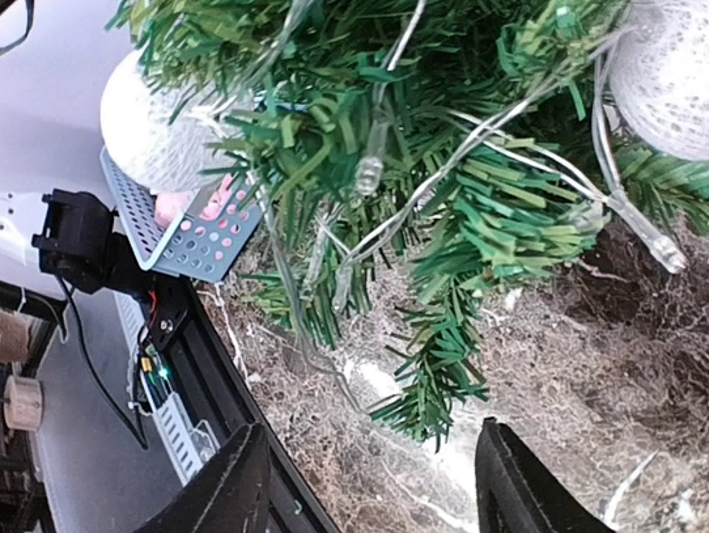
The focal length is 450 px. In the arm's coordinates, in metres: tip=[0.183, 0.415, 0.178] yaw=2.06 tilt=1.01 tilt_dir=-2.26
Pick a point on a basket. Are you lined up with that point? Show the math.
Basket: at (198, 248)
Going straight down, the gripper lands at: (528, 424)
Gap right in the image: about -0.245 m
Gap up in the image: about 0.143 m
Image right, in the arm's axes = (cos(yaw), sin(yaw)) = (cos(2.06), sin(2.06)) = (-0.470, 0.883)
Image up, in the arm's axes = (-sin(yaw), cos(yaw)) = (-0.883, -0.470)
Move = gap right * image right + gap up * image up = -0.245 * (-0.470, 0.883) + 0.143 * (-0.883, -0.470) = (-0.011, -0.284) m
New position = tip + move = (0.183, 0.415) + (-0.011, -0.284) = (0.172, 0.131) m
Distance to move = sqrt((-0.011)^2 + (-0.284)^2) = 0.284 m
Lined up (within 0.02 m)? 0.284 >= 0.02, so no
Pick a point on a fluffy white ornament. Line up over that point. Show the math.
Fluffy white ornament: at (695, 67)
Going straight down, the gripper lands at: (528, 424)
Gap right in the image: about 0.089 m
Gap up in the image: about 0.072 m
Image right, in the arm's axes = (cos(yaw), sin(yaw)) = (cos(2.06), sin(2.06)) = (-0.470, 0.883)
Image up, in the arm's axes = (-sin(yaw), cos(yaw)) = (-0.883, -0.470)
Move = gap right * image right + gap up * image up = 0.089 * (-0.470, 0.883) + 0.072 * (-0.883, -0.470) = (-0.105, 0.045) m
New position = tip + move = (0.183, 0.415) + (-0.105, 0.045) = (0.078, 0.460) m
Distance to move = sqrt((-0.105)^2 + 0.045^2) = 0.114 m
Lined up before the move (within 0.02 m)? 0.114 >= 0.02, so no
